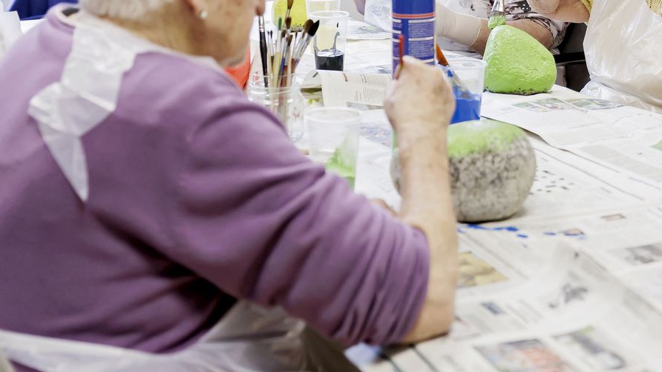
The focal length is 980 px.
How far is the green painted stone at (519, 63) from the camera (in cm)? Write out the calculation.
Opposite edges: (483, 59), (554, 59)
Actual span parallel to the image plane ≈ 13.8 cm
Span in the image = 554 - 483 = 71 px
Depth = focal length × actual span / span in the image = 980 × 13.8 / 71 = 190.5 cm
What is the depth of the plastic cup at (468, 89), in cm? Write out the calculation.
Opposite edges: (466, 56), (469, 120)
Actual span parallel to the image plane ≈ 11.0 cm
Span in the image = √((469 - 466)² + (120 - 56)²) = 64 px
Depth = focal length × actual span / span in the image = 980 × 11.0 / 64 = 168.4 cm
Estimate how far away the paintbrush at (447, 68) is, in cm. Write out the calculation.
Opposite edges: (434, 46), (467, 96)
Actual span parallel to the image plane ≈ 9.9 cm
Span in the image = √((467 - 434)² + (96 - 46)²) = 60 px
Depth = focal length × actual span / span in the image = 980 × 9.9 / 60 = 161.7 cm
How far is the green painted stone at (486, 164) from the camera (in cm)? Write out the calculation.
Opposite edges: (491, 120), (491, 221)
Actual span parallel to the image plane ≈ 12.8 cm
Span in the image = 221 - 120 = 101 px
Depth = focal length × actual span / span in the image = 980 × 12.8 / 101 = 124.2 cm
